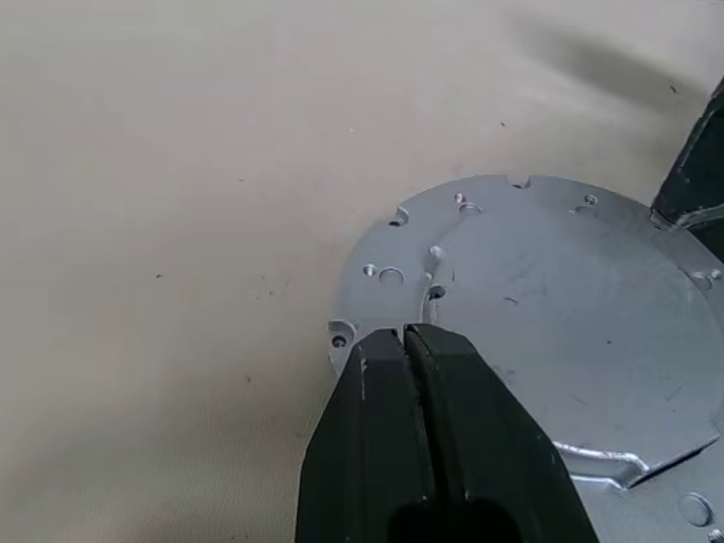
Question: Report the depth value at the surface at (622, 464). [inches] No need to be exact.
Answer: 4 inches

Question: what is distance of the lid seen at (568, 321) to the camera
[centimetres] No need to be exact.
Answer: 12 centimetres

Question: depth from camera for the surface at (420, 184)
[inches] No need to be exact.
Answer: 7 inches

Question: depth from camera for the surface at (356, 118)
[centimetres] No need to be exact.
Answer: 18 centimetres

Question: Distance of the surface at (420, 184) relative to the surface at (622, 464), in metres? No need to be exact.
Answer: 0.10 metres

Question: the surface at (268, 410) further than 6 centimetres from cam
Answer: Yep

